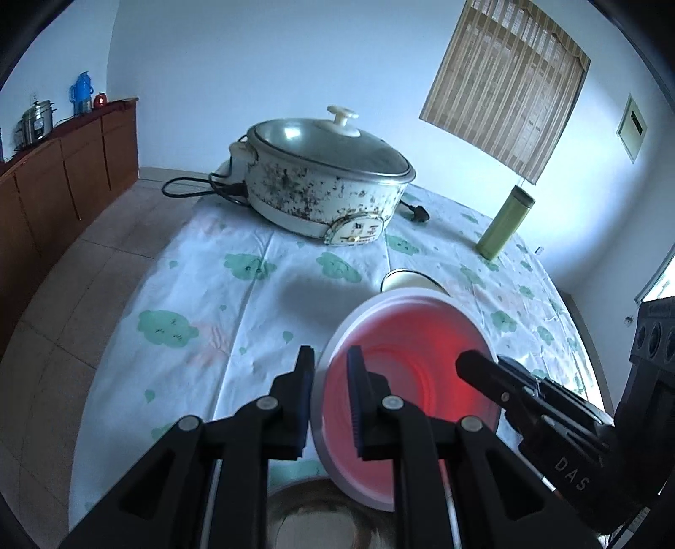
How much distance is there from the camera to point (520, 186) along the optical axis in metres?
1.590

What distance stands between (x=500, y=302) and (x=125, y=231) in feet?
6.428

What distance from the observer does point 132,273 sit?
3.720 feet

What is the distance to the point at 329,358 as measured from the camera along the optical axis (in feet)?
0.346

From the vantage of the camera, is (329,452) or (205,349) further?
(205,349)

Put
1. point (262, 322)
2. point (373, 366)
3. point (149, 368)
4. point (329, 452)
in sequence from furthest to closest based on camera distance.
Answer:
point (262, 322)
point (149, 368)
point (373, 366)
point (329, 452)

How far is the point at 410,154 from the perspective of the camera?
5.236ft

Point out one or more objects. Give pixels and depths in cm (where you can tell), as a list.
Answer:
- blurred round dish (320, 519)
- wooden sideboard (63, 178)
- table (202, 304): 25.8 cm

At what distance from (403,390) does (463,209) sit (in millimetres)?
716

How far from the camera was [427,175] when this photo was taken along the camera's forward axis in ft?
5.557

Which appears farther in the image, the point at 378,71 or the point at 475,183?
the point at 475,183

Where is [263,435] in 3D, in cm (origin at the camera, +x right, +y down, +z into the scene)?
(-2.0, 4.3, 6.6)

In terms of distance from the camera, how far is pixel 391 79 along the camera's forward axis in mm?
1206

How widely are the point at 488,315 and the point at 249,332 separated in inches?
14.70

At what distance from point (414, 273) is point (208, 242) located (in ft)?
0.905

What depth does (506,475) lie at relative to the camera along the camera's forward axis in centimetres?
4.4

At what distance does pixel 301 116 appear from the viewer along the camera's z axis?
4.739ft

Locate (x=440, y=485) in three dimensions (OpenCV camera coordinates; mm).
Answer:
(26, 47, 44)
